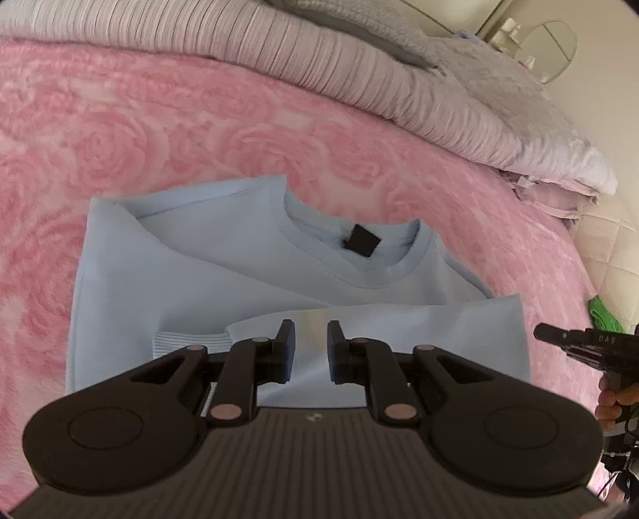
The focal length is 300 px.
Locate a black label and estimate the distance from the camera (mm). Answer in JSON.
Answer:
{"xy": [362, 240], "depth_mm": 280}

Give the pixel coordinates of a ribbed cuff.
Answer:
[187,343]

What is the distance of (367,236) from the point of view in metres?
0.28

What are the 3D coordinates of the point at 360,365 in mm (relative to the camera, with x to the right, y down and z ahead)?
(16, 36, 98)

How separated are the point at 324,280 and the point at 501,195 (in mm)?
545

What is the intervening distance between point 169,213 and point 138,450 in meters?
0.20

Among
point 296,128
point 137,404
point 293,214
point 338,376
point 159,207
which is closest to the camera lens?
point 137,404

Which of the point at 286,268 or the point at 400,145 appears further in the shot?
the point at 400,145

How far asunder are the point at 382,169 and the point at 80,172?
1.154 feet

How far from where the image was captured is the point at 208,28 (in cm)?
31.7

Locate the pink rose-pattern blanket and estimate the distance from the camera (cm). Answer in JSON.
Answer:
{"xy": [159, 132], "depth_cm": 25.2}

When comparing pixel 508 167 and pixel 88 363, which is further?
pixel 508 167

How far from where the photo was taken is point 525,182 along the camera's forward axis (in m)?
0.63

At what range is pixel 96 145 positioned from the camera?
0.21m

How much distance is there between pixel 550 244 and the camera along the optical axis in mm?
593

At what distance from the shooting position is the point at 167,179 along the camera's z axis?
23.0 cm

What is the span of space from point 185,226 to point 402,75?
440 mm

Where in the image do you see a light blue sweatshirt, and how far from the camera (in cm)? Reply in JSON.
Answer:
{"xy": [240, 280], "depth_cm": 20.2}

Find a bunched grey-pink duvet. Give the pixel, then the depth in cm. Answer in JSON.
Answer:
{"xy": [359, 67], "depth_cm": 40.1}

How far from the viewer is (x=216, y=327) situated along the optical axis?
182 millimetres

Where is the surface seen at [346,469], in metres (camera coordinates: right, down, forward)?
(0.006, 0.038, 0.045)

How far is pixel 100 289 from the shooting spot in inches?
6.13
